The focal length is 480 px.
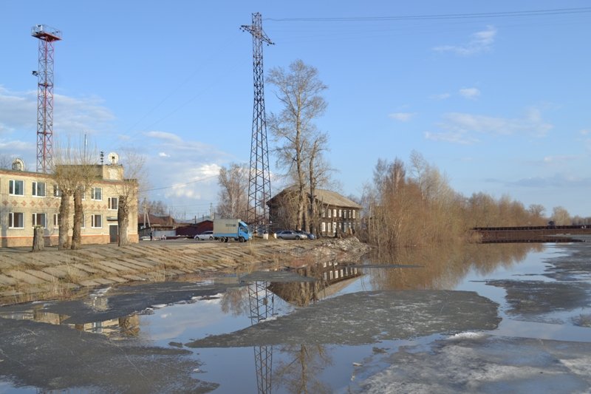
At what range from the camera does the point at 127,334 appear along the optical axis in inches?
456

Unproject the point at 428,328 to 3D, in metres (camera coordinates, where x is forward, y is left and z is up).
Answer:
(11.88, -3.30, -3.26)

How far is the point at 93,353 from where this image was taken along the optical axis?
953cm

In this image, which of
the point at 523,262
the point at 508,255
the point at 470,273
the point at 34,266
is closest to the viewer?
the point at 34,266

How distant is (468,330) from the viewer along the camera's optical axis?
38.2 feet

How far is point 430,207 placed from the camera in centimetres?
6800

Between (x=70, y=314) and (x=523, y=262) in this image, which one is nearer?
(x=70, y=314)

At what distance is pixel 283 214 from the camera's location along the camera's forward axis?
6875 cm

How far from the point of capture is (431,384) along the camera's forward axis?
756 cm

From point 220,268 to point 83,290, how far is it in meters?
11.9

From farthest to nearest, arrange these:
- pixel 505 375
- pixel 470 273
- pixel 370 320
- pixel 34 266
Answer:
pixel 470 273, pixel 34 266, pixel 370 320, pixel 505 375

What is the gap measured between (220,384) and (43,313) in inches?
360

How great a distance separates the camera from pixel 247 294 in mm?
18906

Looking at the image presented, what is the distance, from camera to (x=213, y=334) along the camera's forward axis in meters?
11.7

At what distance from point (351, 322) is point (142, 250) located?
918 inches

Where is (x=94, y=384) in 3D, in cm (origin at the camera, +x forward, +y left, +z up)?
(764, 321, -299)

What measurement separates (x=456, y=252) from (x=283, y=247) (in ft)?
55.8

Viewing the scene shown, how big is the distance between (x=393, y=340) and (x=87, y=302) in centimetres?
1109

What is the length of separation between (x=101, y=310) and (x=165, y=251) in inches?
741

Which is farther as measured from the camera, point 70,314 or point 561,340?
point 70,314

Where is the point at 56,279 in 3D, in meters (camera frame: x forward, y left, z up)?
(21.20, 10.56, -3.62)

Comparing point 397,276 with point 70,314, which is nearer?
point 70,314

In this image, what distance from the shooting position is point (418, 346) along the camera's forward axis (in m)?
10.1
